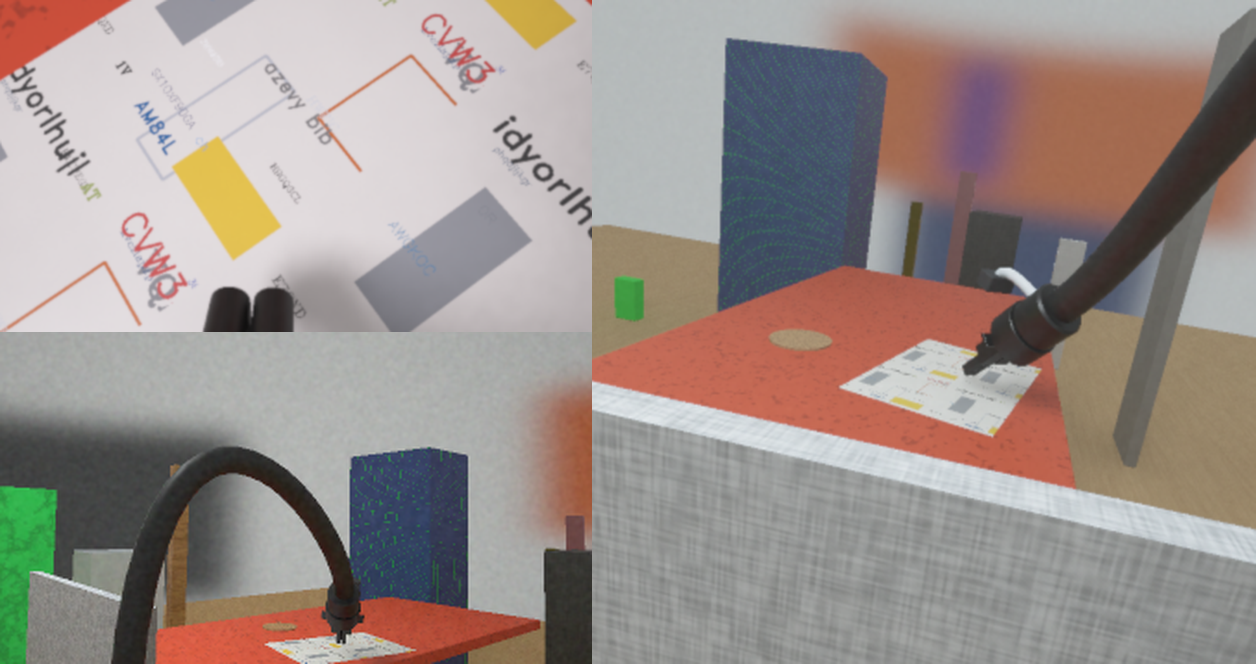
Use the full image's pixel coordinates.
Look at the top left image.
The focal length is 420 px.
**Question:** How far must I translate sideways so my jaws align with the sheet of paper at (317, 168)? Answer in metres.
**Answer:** From here, 0.019 m right.

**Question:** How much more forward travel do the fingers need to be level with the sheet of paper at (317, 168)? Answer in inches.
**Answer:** Still 1.9 in.

